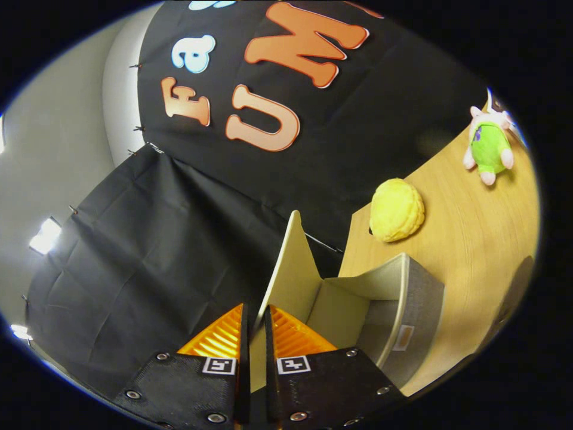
[request] how far apart the spot at pixel <375, 324> and the spot at pixel <175, 213>
[centimeters] Roughly is fine. Just the number.
[reply] 93
[request] What depth does the camera see the spot at pixel <212, 156> at in centimeters? Roughly is fine. Just the number.
[reply] 91
[request] Please report the distance between the lens and the spot at pixel <182, 294>. [centimeters] Roughly is fine. Just the number.
[reply] 66
[request] is the spot at pixel <175, 213> closer than 40 centimeters to the camera
Answer yes or no.
[reply] No.
